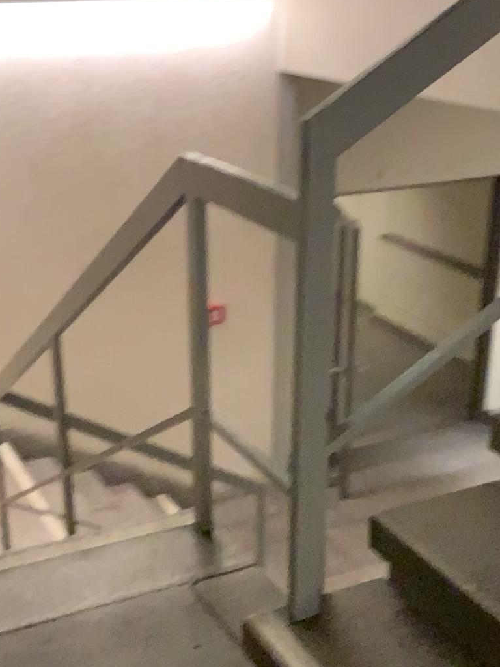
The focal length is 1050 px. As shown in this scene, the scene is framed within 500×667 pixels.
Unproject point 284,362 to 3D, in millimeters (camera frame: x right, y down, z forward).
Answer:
(61, 51, 1826)

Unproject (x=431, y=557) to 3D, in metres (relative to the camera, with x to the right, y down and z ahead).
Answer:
(0.34, 0.42, 1.92)

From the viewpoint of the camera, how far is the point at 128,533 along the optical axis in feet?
8.75

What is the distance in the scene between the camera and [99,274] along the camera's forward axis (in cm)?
281

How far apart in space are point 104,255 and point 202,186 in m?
0.63

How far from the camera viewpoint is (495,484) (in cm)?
221

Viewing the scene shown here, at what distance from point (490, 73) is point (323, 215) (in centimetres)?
348

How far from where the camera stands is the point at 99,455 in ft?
10.4

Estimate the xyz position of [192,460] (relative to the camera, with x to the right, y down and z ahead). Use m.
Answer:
(-0.13, 0.29, 2.38)

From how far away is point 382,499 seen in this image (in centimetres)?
214

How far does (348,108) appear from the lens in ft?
5.53

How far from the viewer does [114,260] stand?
268 centimetres

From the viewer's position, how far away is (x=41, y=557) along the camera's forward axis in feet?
8.21

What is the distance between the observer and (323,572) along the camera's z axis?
6.65 ft
